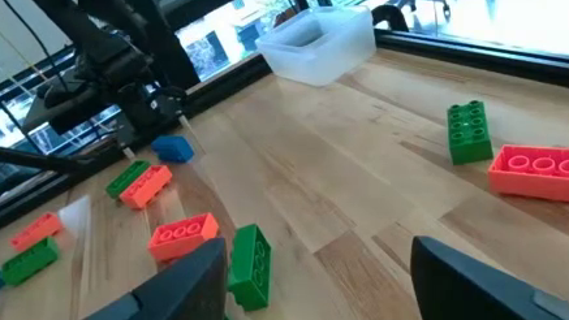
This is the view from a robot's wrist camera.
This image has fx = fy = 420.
Judging by eye, the green brick seen at [468, 132] is 0.36 m from the camera.
The red brick seen at [544, 169] lies at a distance from the green brick seen at [468, 132] of about 0.08 m.
Comparing how far the point at [279, 312] and the point at [380, 90] are from the camera, the nearer is the point at [279, 312].
Seen from the camera, of the point at [456, 181] and the point at [0, 195] the further one is the point at [0, 195].
The point at [392, 152] has a depth from the camera of 0.41 m.
